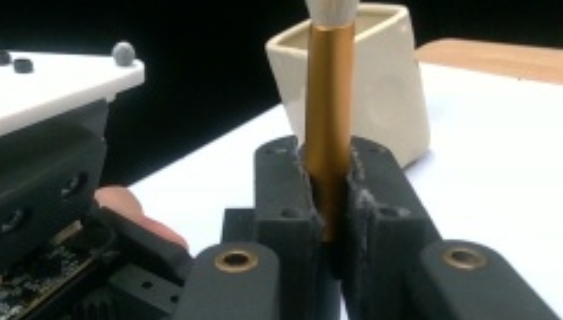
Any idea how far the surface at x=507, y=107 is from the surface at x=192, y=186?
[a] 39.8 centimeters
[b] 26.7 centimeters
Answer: b
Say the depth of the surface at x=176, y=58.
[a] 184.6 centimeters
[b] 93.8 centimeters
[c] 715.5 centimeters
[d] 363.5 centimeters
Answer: b
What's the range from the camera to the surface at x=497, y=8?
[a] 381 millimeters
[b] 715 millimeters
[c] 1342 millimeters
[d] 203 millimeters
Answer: c
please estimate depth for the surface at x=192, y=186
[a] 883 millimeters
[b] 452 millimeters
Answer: b
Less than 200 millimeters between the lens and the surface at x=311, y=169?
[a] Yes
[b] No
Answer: a
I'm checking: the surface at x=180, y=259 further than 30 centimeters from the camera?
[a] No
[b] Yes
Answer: a
